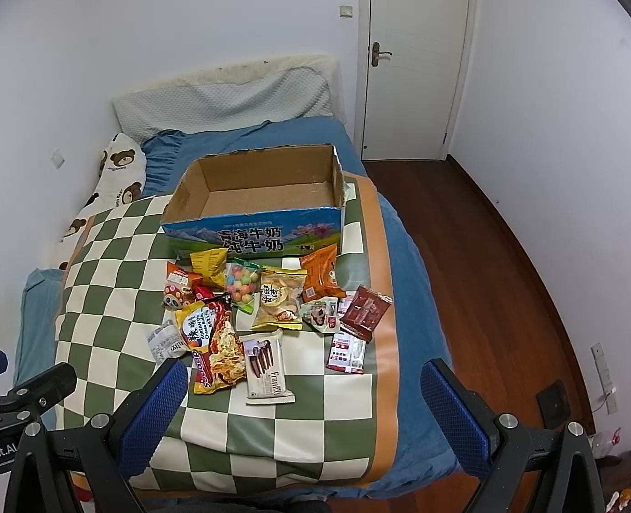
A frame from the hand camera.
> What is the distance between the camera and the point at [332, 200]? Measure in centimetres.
Its depth is about 65.0 centimetres.
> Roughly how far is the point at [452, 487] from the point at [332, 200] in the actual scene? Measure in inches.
49.2 inches
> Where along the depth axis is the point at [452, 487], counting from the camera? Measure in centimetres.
The camera is 78.7 centimetres from the point at [452, 487].
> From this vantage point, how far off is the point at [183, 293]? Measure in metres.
Around 0.475 metres.
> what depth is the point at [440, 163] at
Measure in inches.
Its depth is about 89.1 inches.
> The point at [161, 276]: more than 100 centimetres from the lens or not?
nope
